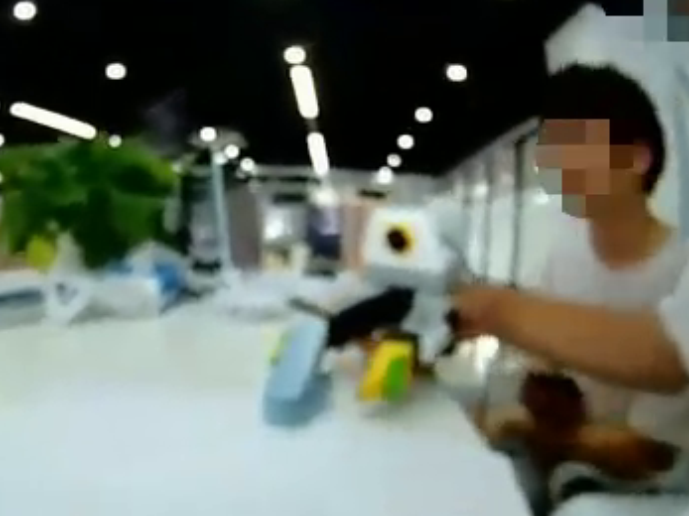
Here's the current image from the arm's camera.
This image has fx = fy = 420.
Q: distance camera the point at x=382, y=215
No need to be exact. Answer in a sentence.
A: Seen from the camera, the point at x=382, y=215 lies at a depth of 0.4 meters.
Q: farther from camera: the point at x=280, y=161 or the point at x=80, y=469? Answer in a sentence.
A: Of the two, the point at x=280, y=161 and the point at x=80, y=469, the farther is the point at x=280, y=161.
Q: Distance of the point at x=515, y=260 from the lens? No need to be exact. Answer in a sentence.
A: The point at x=515, y=260 is at a depth of 4.6 meters.
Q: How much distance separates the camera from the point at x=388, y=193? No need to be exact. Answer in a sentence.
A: The scene depth at the point at x=388, y=193 is 6.3 meters.
